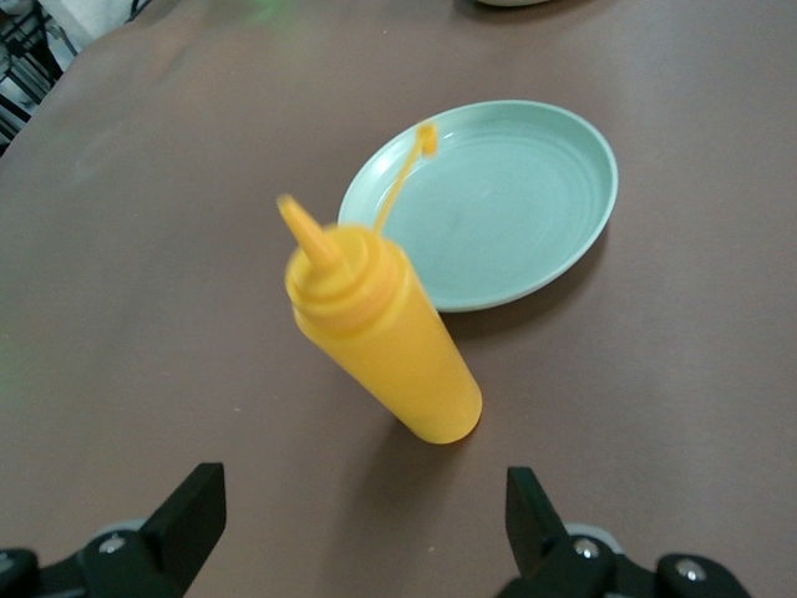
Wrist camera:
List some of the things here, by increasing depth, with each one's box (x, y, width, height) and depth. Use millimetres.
yellow squeeze bottle: [279, 196, 203, 248], 160 mm
light green plate: [339, 101, 279, 210], 352 mm

